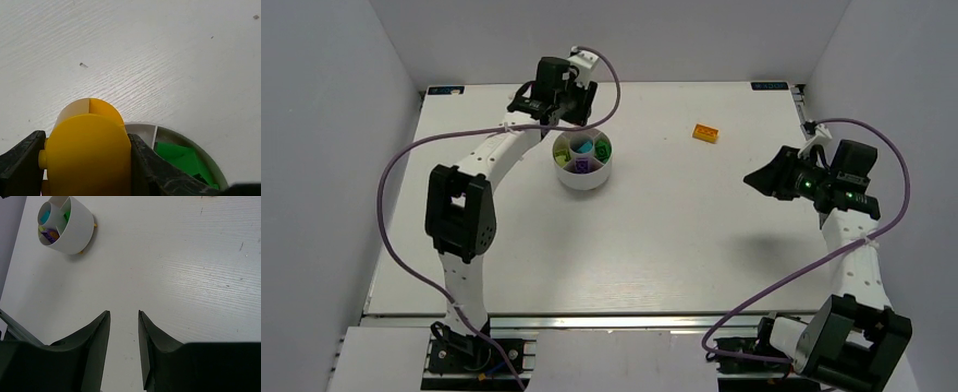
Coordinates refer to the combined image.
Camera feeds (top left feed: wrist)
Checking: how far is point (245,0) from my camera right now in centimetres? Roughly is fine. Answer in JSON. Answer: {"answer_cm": 34}
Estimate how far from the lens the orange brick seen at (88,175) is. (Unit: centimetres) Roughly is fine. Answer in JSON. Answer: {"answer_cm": 12}
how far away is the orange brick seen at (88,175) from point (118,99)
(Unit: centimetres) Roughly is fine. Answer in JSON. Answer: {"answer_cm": 20}
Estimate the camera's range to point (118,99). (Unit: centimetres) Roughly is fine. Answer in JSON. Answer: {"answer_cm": 31}
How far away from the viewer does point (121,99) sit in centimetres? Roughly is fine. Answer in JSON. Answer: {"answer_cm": 31}
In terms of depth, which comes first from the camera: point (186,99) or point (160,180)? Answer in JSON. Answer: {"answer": "point (160,180)"}
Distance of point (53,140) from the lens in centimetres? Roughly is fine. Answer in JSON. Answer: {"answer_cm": 12}
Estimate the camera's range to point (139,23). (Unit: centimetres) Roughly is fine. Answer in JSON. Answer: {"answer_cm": 33}
